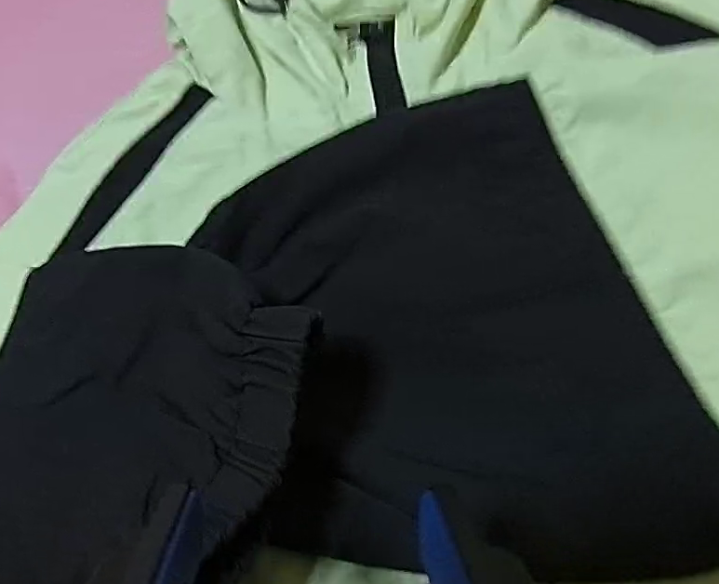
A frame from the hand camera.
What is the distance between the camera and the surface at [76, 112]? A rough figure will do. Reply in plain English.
The surface at [76, 112] appears at a camera distance of 35 centimetres.
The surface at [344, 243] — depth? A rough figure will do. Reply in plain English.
From the viewpoint of this photo, the surface at [344, 243] is 21 centimetres away.
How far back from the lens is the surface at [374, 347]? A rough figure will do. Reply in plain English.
The z-distance from the camera to the surface at [374, 347] is 18 centimetres.
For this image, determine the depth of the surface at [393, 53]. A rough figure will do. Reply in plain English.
The range from the camera to the surface at [393, 53] is 25 centimetres.
